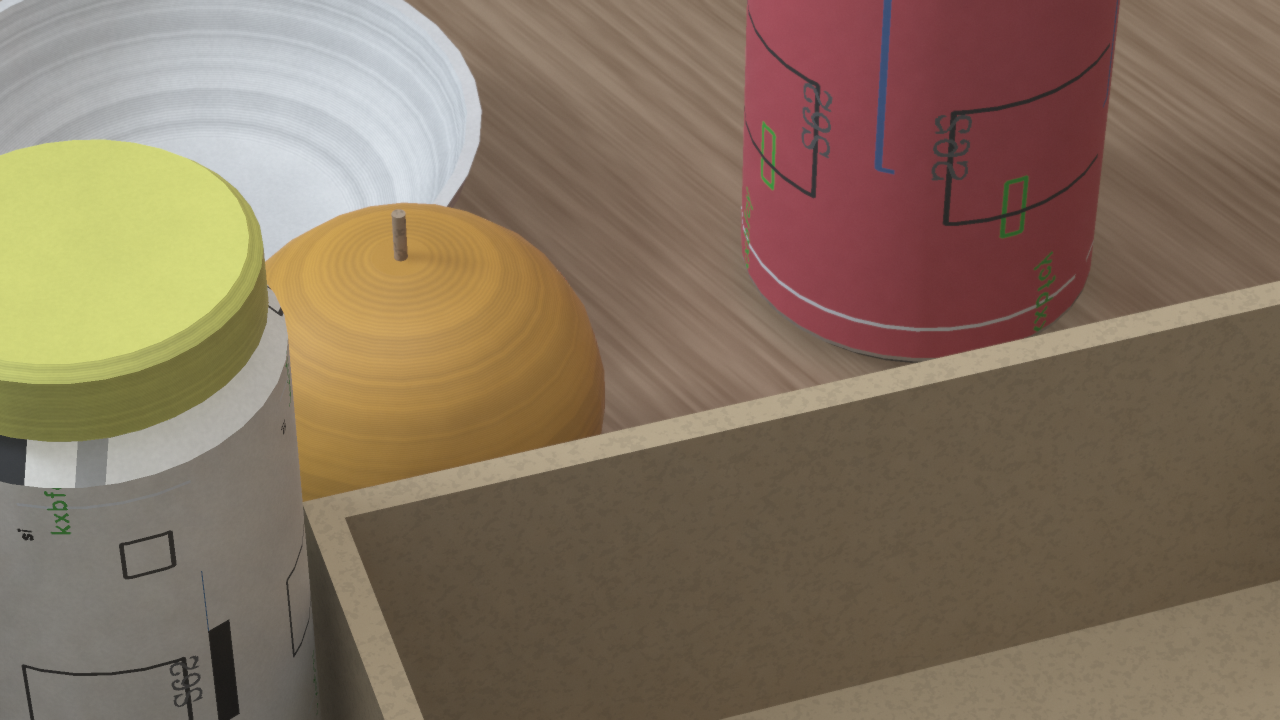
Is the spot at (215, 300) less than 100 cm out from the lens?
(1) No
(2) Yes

2

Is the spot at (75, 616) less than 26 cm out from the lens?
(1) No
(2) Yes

1

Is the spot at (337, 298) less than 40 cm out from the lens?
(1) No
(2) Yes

1

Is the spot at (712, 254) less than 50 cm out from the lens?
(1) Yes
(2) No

2

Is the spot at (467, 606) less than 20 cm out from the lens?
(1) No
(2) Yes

1

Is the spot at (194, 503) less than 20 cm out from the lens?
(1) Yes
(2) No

2

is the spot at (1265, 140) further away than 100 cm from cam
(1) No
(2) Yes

1

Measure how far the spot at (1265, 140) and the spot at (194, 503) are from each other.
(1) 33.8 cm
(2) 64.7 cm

1

